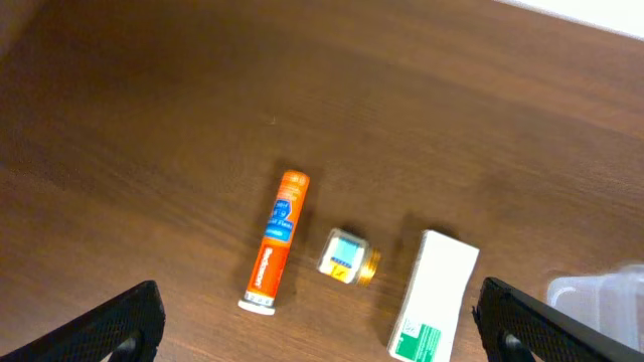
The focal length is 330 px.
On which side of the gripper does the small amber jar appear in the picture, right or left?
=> right
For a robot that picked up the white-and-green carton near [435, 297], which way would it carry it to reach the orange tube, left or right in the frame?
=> left
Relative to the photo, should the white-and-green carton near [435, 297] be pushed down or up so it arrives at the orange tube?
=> up
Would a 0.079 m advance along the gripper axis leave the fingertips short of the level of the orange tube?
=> Yes.
